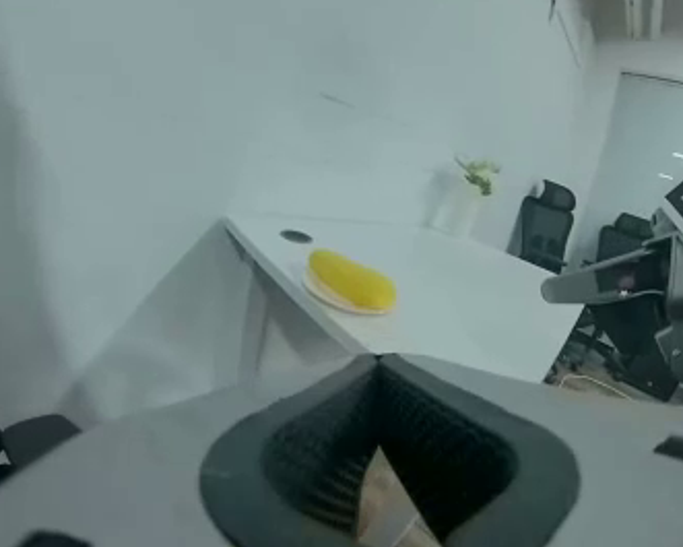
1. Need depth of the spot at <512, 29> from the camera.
It's about 100 cm away.
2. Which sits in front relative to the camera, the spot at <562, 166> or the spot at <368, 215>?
Going with the spot at <368, 215>.
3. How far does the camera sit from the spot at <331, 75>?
Roughly 65 cm from the viewpoint.
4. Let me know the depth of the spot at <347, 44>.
It's roughly 63 cm from the lens.
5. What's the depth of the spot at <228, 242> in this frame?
Maybe 71 cm.
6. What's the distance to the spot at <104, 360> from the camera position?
65 cm, roughly.
